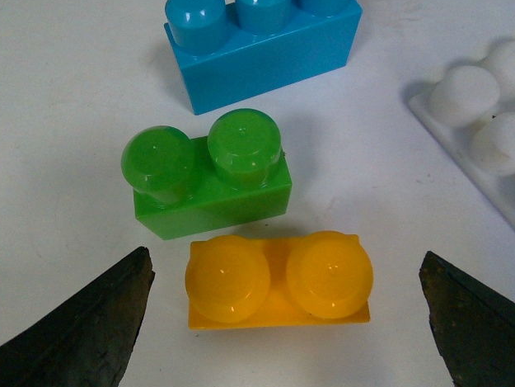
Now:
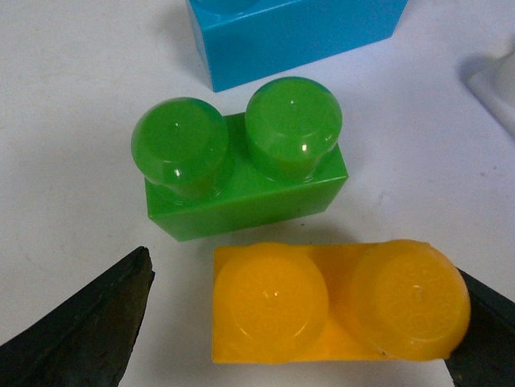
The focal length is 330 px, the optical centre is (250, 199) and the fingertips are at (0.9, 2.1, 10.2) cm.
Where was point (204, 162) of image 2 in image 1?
[176, 175]
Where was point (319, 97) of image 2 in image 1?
[262, 125]
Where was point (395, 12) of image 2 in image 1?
[346, 46]
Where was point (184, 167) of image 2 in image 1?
[162, 179]
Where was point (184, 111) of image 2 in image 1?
[160, 137]
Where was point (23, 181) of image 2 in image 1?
[35, 191]
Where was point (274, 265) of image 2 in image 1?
[228, 250]
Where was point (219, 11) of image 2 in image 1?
[194, 53]
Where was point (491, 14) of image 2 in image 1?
[431, 45]
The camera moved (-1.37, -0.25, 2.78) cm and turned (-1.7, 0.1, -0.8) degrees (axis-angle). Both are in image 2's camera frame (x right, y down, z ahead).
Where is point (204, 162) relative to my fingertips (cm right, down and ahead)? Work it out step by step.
In image 1: (176, 175)
Lens distortion: small
Without the rotation = (176, 175) rotated by (1.7, -0.1, 0.8) degrees = (176, 164)
Disparity in x = 176 - 204 = -28 px
Pixels from centre = 176 - 250 = -74 px
Depth = (focal length * move right - pixels from centre * move ahead) / disparity = (330 * (-1.37) - (-74) * 2.78) / (-28) = (-452.1 - (-205.72)) / (-28) = -246.38 / (-28) = 8.8 cm
Right of the camera = (x - centre x) * depth / focal length = (204 - 250) * 8.8 / 330 = -1.2 cm
Down from the camera = (y - centre y) * depth / focal length = (162 - 199) * 8.8 / 330 = -1.0 cm
From the fingertips = (right, down, depth) - fingertips = (-1.2, -1.0, 8.8) - (0.9, 2.1, 10.2) = (-2.1, -3.1, -1.4) cm
Is that point where the fingertips would close? no
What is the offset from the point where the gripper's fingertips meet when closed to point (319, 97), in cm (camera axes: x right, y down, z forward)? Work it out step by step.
In image 1: (262, 125)
Lens distortion: small
Without the rotation = (262, 125) rotated by (1.7, -0.1, 0.8) degrees = (263, 115)
Disparity in x = 263 - 319 = -56 px
Pixels from centre = 263 - 250 = 13 px
Depth = (focal length * move right - pixels from centre * move ahead) / disparity = (330 * (-1.37) - 13 * 2.78) / (-56) = (-452.1 - 36.14) / (-56) = -488.24 / (-56) = 8.7 cm
Right of the camera = (x - centre x) * depth / focal length = (319 - 250) * 8.7 / 330 = 1.8 cm
Down from the camera = (y - centre y) * depth / focal length = (97 - 199) * 8.7 / 330 = -2.7 cm
From the fingertips = (right, down, depth) - fingertips = (1.8, -2.7, 8.7) - (0.9, 2.1, 10.2) = (0.9, -4.8, -1.5) cm
Is that point where the fingertips would close? no
